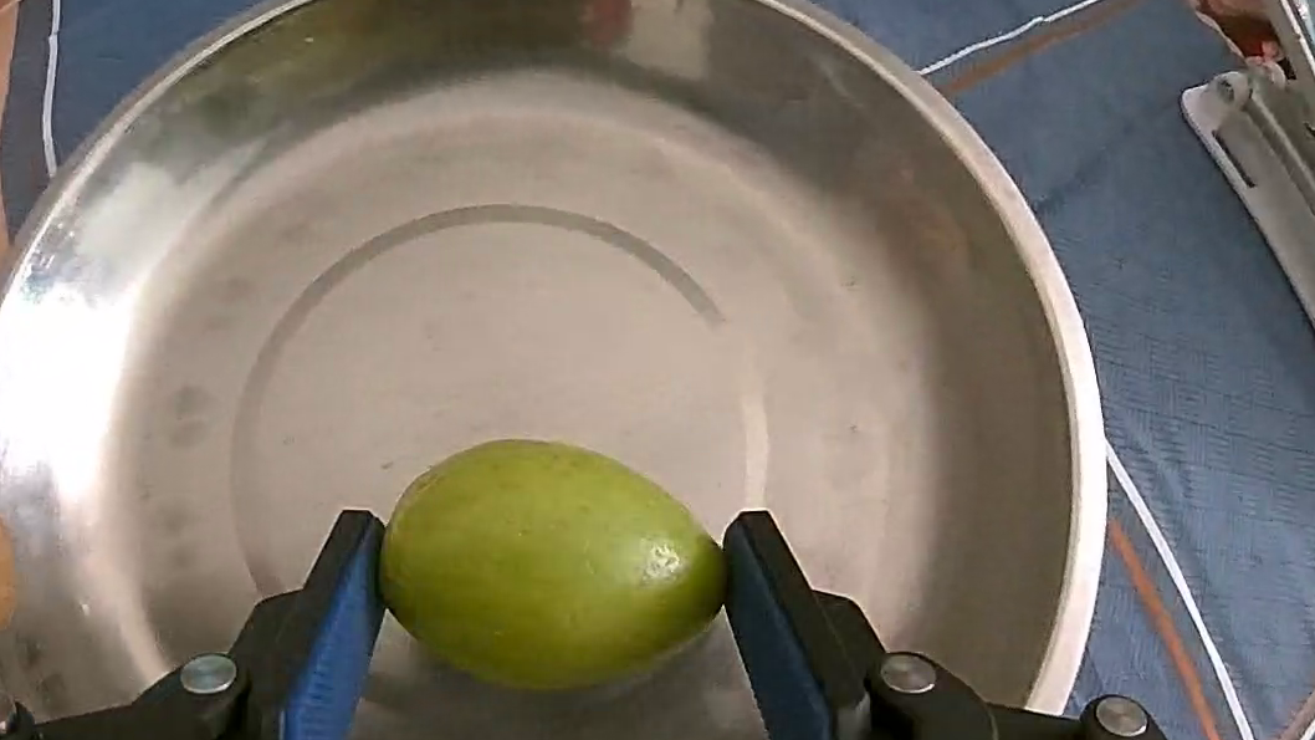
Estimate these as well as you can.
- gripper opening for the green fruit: 5.0cm.
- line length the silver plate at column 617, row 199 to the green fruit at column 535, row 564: 9.8cm.
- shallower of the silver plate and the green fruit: The green fruit.
